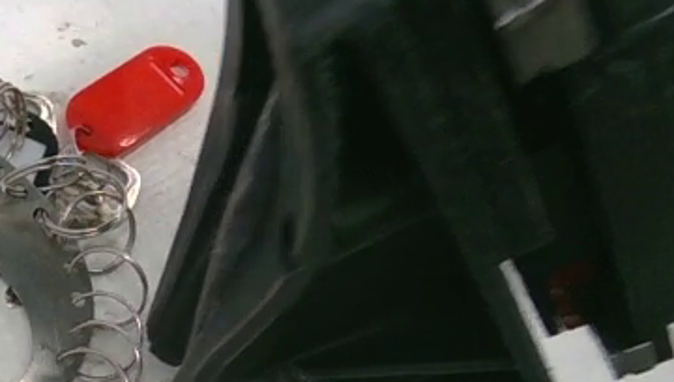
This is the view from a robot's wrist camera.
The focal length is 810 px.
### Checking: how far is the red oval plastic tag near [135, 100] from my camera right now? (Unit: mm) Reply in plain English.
The distance between the lens and the red oval plastic tag near [135, 100] is 233 mm.

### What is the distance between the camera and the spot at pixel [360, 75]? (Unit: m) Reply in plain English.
The distance from the camera to the spot at pixel [360, 75] is 0.089 m.

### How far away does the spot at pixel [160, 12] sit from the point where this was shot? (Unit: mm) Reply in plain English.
The range from the camera to the spot at pixel [160, 12] is 254 mm.

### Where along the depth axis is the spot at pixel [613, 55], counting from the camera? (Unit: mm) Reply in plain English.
The spot at pixel [613, 55] sits 89 mm from the camera.

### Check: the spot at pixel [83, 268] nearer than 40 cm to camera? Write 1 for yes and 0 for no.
1

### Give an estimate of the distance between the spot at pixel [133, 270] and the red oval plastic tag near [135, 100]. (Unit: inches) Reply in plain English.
Taking depth into account, the spot at pixel [133, 270] and the red oval plastic tag near [135, 100] are 2.0 in apart.

